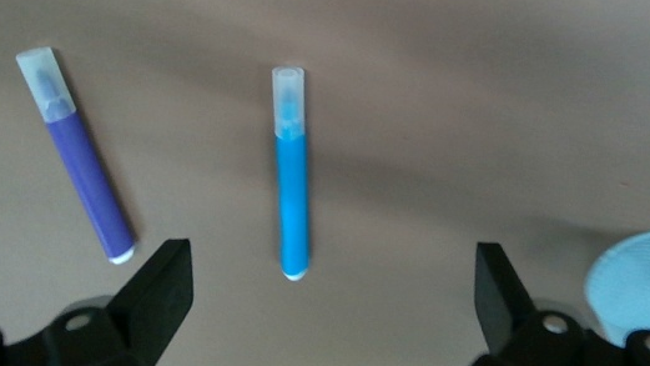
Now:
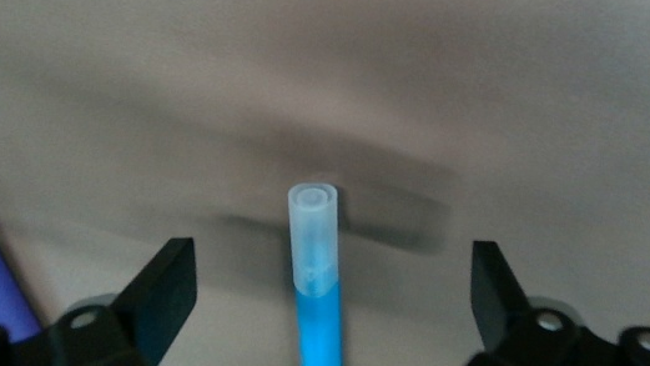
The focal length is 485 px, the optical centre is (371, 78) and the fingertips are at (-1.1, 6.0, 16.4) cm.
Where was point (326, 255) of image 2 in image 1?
[296, 113]
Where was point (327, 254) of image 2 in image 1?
[296, 112]
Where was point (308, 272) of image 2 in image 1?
[284, 123]
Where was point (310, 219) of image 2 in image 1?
[286, 87]
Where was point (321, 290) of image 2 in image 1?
[292, 135]
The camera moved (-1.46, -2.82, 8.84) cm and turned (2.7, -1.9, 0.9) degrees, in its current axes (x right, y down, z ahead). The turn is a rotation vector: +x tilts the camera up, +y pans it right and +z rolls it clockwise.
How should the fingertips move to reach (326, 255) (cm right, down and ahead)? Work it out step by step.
Match in image 1: (296, 113)
Lens distortion: small
Corrected for the turn = (296, 113) rotated by (-2.7, 1.9, -0.9) degrees = (313, 137)
Disparity in y = 137 - 255 = -118 px
Pixels from centre = 137 - 78 = 59 px
Depth = (focal length * move down - pixels from centre * move ahead) / disparity = (485 * (-2.82) - 59 * 8.84) / (-118) = (-1367.7 - 521.56) / (-118) = -1889.26 / (-118) = 16.0 cm
Right of the camera = (x - centre x) * depth / focal length = (326 - 371) * 16.0 / 485 = -1.5 cm
Down from the camera = (y - centre y) * depth / focal length = (255 - 78) * 16.0 / 485 = 5.8 cm
Offset = (right, down, depth) - fingertips = (-1.5, 5.8, 16.0) - (-1.1, 6.0, 16.4) = (-0.4, -0.2, -0.4) cm
Would closing now pinch that exact spot? yes
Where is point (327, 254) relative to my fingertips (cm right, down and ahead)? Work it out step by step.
Match in image 1: (296, 112)
Lens distortion: small
Corrected for the turn = (296, 112) rotated by (-2.7, 1.9, -0.9) degrees = (313, 136)
Disparity in y = 136 - 254 = -118 px
Pixels from centre = 136 - 78 = 58 px
Depth = (focal length * move down - pixels from centre * move ahead) / disparity = (485 * (-2.82) - 58 * 8.84) / (-118) = (-1367.7 - 512.72) / (-118) = -1880.42 / (-118) = 15.9 cm
Right of the camera = (x - centre x) * depth / focal length = (327 - 371) * 15.9 / 485 = -1.4 cm
Down from the camera = (y - centre y) * depth / focal length = (254 - 78) * 15.9 / 485 = 5.8 cm
Offset = (right, down, depth) - fingertips = (-1.4, 5.8, 15.9) - (-1.1, 6.0, 16.4) = (-0.3, -0.2, -0.5) cm
Would closing now pinch that exact spot? yes
